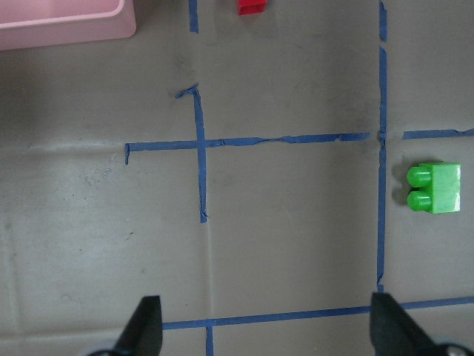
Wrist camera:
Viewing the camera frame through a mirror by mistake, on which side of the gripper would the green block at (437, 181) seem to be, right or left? left
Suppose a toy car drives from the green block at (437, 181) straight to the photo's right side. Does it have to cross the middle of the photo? no
